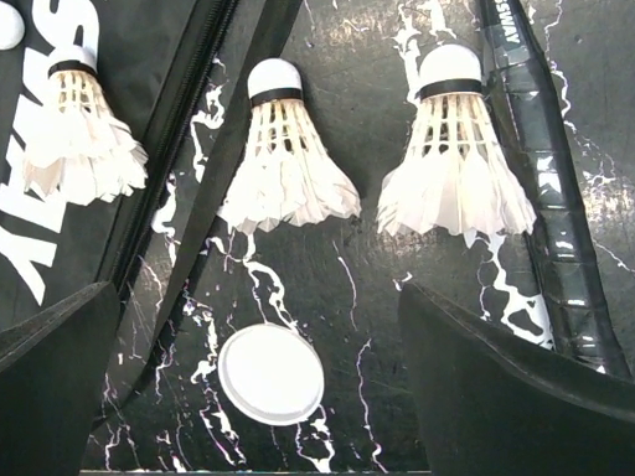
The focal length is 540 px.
### Work out how far the surface at (468, 410) is from the camera's viewpoint.
A) 22 cm
B) 11 cm
C) 5 cm
D) 47 cm
B)

### How much more distant than the surface at (468, 285) is the surface at (137, 371)?
A) 10 cm
B) 7 cm
B)

### How much farther away does the surface at (399, 446) sit than the surface at (236, 17)?
A) 1 cm
B) 2 cm
C) 5 cm
C)

### distance camera the surface at (41, 87)
A) 30 cm
B) 19 cm
A)

### From the camera, how far is the surface at (344, 222)?
A) 29 cm
B) 20 cm
A)

